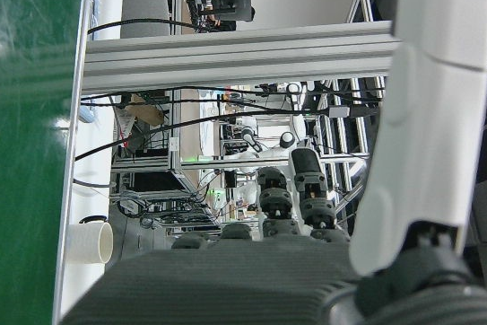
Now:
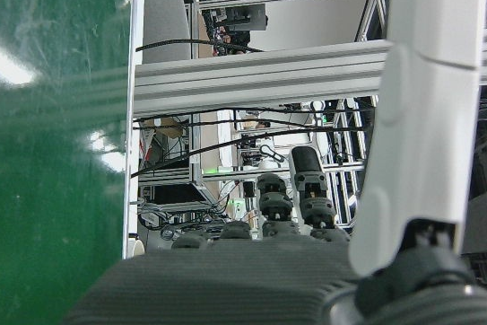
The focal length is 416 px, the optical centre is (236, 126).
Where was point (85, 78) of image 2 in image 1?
[21, 38]
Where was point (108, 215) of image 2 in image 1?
[45, 181]
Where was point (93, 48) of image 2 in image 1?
[33, 9]
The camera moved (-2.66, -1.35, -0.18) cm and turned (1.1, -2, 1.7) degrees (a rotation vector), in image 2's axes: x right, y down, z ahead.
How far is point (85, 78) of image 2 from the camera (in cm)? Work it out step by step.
Same point in image 1: (21, 38)
Lens distortion: small
With the camera's turn undone = (21, 38) rotated by (-1.1, 2, -1.7) degrees = (37, 54)
Shift in x = 37 − 85 = -48 px
Pixels from centre = 37 − 236 = -199 px
Depth = (focal length × move right − pixels from centre × move ahead) ÷ shift = (416 × (-2.66) − (-199) × (-0.18)) ÷ (-48) = (-1106.56 − 35.82) ÷ (-48) = -1142.38 ÷ (-48) = 23.8 cm
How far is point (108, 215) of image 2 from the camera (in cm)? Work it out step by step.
Same point in image 1: (45, 181)
Lens distortion: small
With the camera's turn undone = (45, 181) rotated by (-1.1, 2, -1.7) degrees = (64, 194)
Shift in x = 64 − 108 = -44 px
Pixels from centre = 64 − 236 = -172 px
Depth = (focal length × move right − pixels from centre × move ahead) ÷ shift = (416 × (-2.66) − (-172) × (-0.18)) ÷ (-44) = (-1106.56 − 30.96) ÷ (-44) = -1137.52 ÷ (-44) = 25.9 cm
